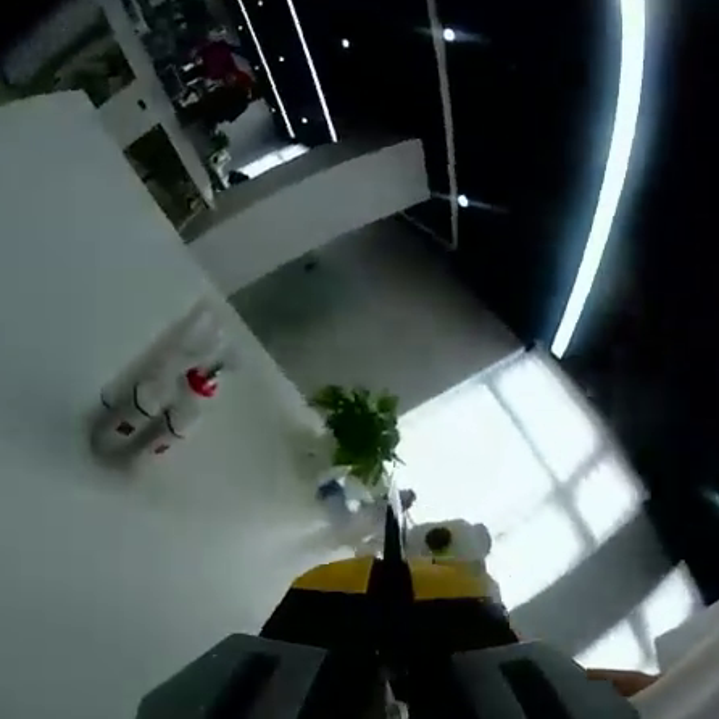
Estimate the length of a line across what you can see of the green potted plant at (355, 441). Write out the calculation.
Physical size ≈ 31.5 cm
Opposite edges: (355, 387), (355, 476)
Size in the image = 476 - 387 = 89 px
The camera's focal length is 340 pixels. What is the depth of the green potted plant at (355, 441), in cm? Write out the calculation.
Distance = focal length × physical size / size in the image = 340 × 31.5 / 89 = 120.3 cm
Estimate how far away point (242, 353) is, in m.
1.006
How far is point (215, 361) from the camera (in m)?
0.310
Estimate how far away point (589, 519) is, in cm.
211.6
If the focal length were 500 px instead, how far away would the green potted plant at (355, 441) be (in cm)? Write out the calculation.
Distance = focal length × physical size / size in the image = 500 × 31.5 / 89 = 177.0 cm
